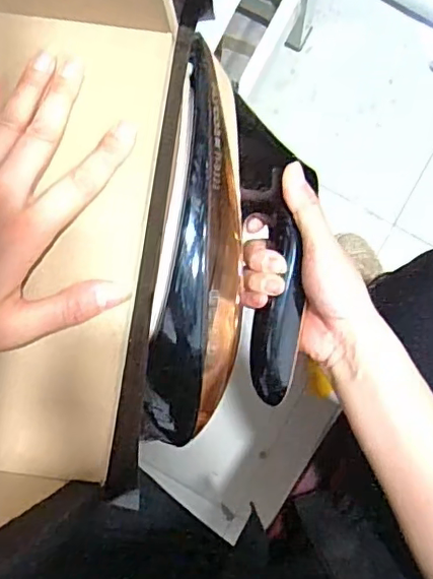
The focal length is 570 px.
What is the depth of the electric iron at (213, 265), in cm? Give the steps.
Edge pixels: (201, 37), (143, 437)
Real span across the view: about 27.4 cm
Span in the image = sqrt((201 - 143)^2 + (437 - 37)^2) = 404 px
Distance from the camera = focal length * real span / span in the image = 570 * 27.4 / 404 = 38.7 cm
